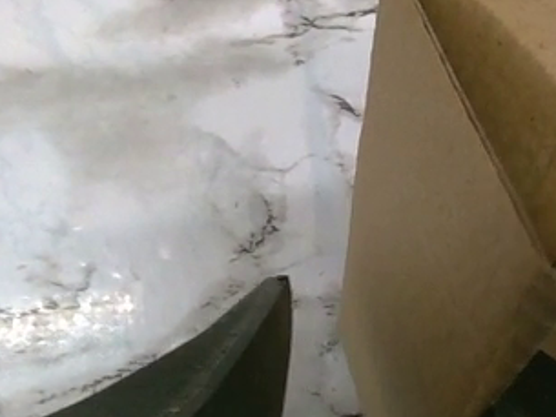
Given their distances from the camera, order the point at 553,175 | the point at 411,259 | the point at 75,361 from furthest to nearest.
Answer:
the point at 75,361 > the point at 411,259 > the point at 553,175

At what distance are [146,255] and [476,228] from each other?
0.444 feet

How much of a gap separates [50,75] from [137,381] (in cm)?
14.4

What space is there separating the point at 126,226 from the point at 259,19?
0.078m

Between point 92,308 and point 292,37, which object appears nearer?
point 92,308

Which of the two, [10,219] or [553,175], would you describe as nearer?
[553,175]

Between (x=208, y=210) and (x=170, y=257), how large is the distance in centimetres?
1.8

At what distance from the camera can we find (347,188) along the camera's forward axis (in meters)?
0.223

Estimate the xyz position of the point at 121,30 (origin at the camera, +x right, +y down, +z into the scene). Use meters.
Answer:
(-0.046, -0.054, 0.225)

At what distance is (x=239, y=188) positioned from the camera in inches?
8.59

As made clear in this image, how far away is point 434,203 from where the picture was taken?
4.08 inches

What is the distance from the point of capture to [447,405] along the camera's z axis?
110 mm

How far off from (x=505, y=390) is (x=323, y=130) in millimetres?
148

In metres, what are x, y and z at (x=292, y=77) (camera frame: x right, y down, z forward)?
(0.005, -0.042, 0.229)

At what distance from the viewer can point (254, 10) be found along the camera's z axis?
233 millimetres

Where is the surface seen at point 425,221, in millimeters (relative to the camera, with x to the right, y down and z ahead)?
(23, 2, 108)

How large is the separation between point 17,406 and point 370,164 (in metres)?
0.121

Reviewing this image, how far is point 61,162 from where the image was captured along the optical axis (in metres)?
0.213

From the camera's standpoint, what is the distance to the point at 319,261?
0.708 ft

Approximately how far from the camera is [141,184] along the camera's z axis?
21.5 centimetres

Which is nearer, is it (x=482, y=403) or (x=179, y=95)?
(x=482, y=403)

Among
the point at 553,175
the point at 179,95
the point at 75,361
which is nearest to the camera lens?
the point at 553,175

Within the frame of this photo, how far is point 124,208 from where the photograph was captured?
21.2 cm
